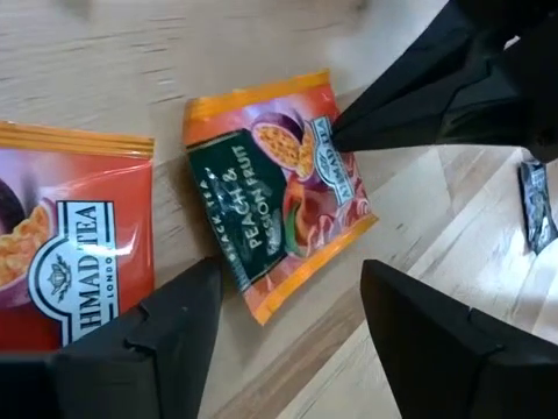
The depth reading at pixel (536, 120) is 12.5 cm.
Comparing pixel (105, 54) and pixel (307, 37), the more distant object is pixel (307, 37).
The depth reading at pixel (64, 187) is 7.6 cm.
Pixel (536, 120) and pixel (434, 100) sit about 3.6 cm from each other.
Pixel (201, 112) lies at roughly 10.2 cm from the camera.
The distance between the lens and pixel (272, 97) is 11.9 cm.
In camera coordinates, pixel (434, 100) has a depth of 12.0 cm.
